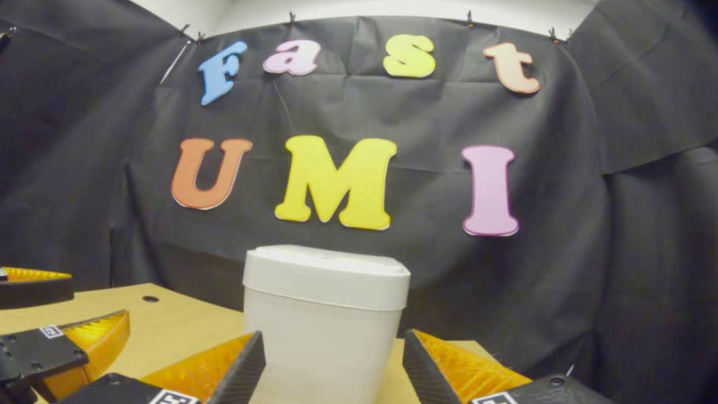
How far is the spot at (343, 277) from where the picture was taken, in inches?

11.2

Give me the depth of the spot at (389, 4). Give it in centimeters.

101.6

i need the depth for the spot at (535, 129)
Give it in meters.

0.752

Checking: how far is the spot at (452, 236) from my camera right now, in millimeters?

753

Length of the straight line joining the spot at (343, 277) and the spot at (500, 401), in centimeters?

23.2

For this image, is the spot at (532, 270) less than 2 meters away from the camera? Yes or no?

yes

